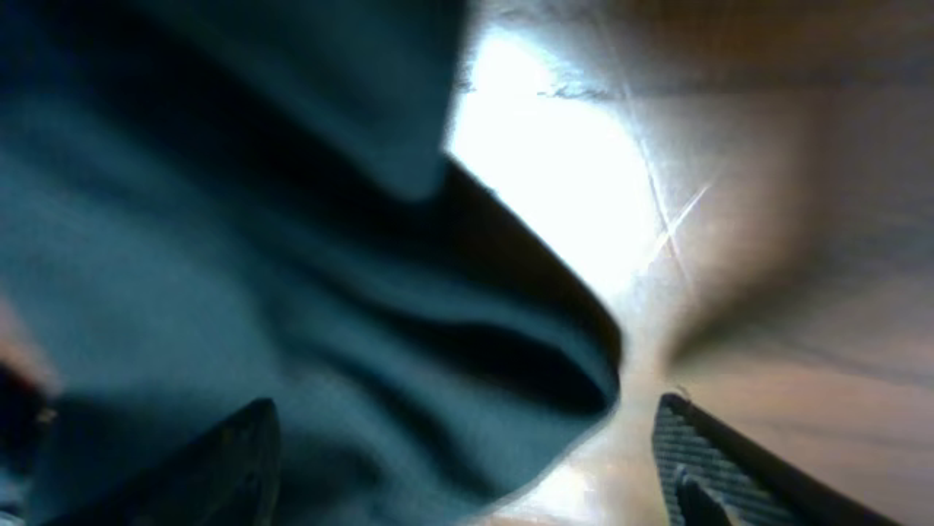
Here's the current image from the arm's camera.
**Question:** What direction, left or right, puts the gripper in line with the small black garment seen at 257,253?
**Answer:** left

**Question:** Where along the depth axis is the small black garment seen at 257,253, counting from the camera? No need to be exact.
**Answer:** about 3 in

**Question:** Am I supposed to move up or down in my camera frame to point at the small black garment seen at 257,253?
**Answer:** up

